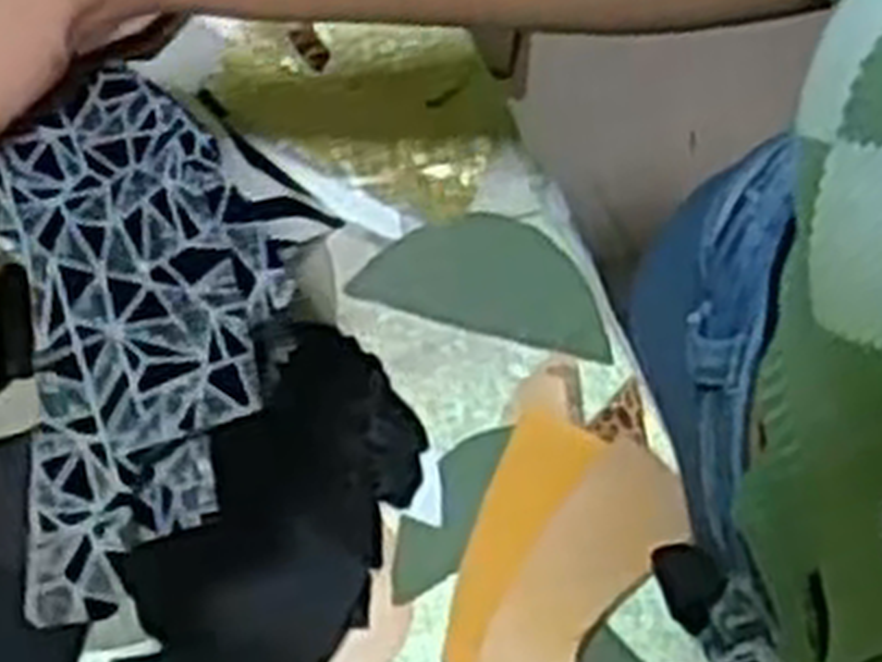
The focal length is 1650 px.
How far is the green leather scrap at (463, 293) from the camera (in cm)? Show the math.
Endpoints: (347, 285), (611, 351)
Physical size: about 11.9 cm
Apparent size = sqrt((611 - 347)^2 + (351 - 285)^2) = 272 px
Depth = focal length * physical size / apparent size = 1650 * 11.9 / 272 = 72.2 cm
